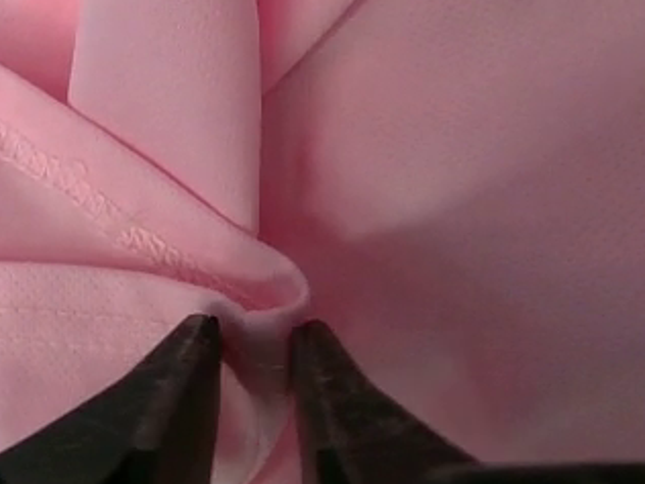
Out of pixel column 380, row 468 and pixel column 190, row 431, the one further from the camera is pixel column 190, row 431.
The estimated depth of pixel column 150, row 186 from the camera is one hundred forty-six millimetres.
Between pixel column 350, row 429 and pixel column 362, row 180, the nearer to the camera turns out to be pixel column 350, row 429.
Pixel column 186, row 121 sits one hundred thirty-nine millimetres from the camera.
The depth of pixel column 541, row 66 is one hundred twenty-seven millimetres.
